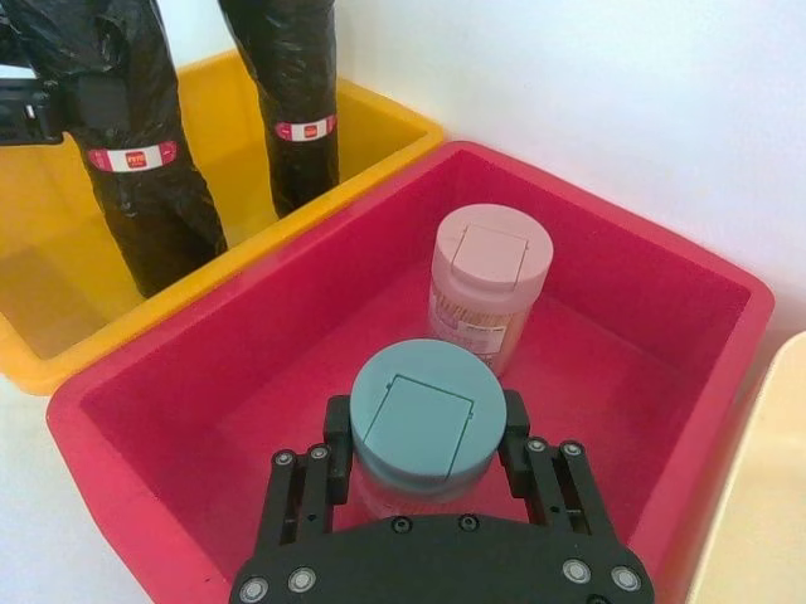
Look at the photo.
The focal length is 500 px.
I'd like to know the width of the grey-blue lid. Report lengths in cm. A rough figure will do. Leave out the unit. 5
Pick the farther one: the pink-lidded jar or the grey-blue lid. pink-lidded jar
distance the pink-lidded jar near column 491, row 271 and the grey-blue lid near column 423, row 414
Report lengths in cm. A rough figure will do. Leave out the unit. 7
